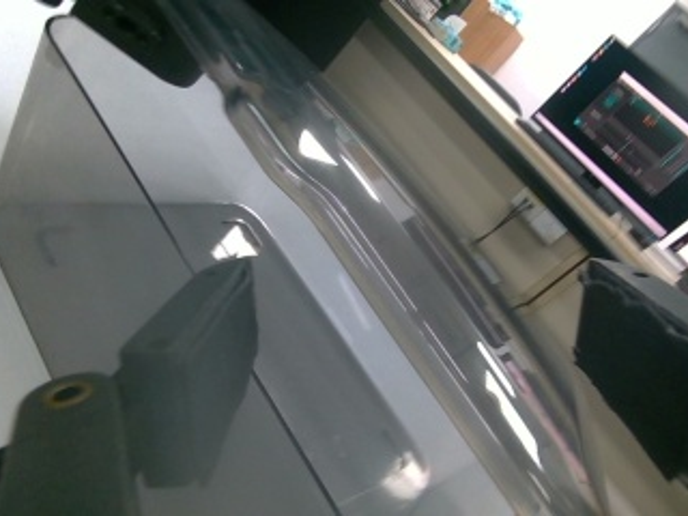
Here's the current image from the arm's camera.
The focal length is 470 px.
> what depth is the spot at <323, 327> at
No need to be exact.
307 millimeters
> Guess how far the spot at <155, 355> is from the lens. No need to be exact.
65 millimeters
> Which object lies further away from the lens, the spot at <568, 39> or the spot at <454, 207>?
the spot at <568, 39>
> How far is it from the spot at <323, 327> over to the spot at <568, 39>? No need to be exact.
4042 millimeters
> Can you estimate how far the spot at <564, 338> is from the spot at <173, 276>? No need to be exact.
1421 millimeters
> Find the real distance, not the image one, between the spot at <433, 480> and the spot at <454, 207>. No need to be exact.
1252 millimeters
